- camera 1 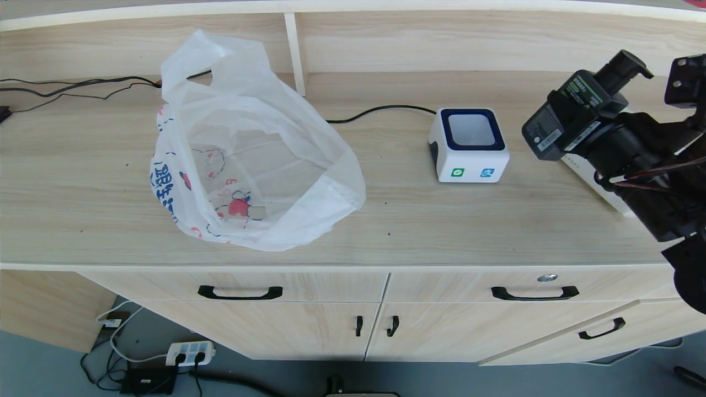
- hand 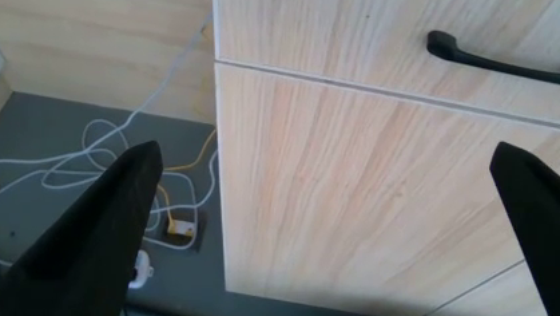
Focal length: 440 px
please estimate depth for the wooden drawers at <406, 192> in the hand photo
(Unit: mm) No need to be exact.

494 mm

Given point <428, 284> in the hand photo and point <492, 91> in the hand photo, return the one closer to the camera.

point <492, 91> in the hand photo

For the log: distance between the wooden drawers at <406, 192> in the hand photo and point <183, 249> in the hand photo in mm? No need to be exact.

650 mm

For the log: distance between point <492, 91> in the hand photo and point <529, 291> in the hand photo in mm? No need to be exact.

514 mm

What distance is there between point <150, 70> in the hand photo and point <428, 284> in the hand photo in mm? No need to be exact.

752 mm

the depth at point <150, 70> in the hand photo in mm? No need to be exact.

1040 mm

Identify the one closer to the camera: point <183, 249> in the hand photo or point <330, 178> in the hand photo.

point <330, 178> in the hand photo

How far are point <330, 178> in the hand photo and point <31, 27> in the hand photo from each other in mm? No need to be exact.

828 mm

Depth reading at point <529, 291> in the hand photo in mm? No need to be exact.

710 mm

